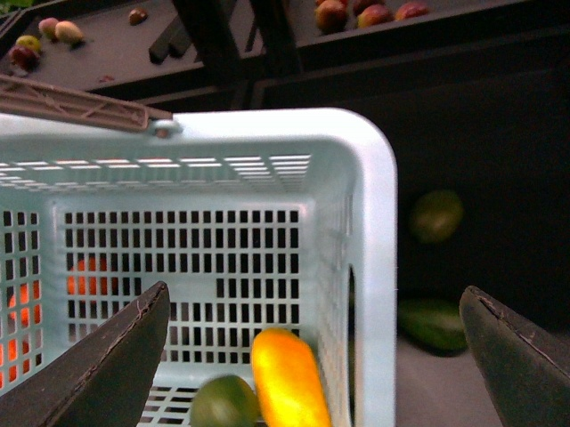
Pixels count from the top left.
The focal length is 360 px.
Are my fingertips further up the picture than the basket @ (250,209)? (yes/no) no
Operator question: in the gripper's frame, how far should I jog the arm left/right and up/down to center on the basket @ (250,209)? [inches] 1.9 to the left and 4.8 down
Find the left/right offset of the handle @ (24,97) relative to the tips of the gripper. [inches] 4.4 to the left
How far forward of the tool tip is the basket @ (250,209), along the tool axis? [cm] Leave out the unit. 27.4
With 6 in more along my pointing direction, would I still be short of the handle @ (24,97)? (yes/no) no
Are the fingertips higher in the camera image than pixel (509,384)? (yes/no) yes
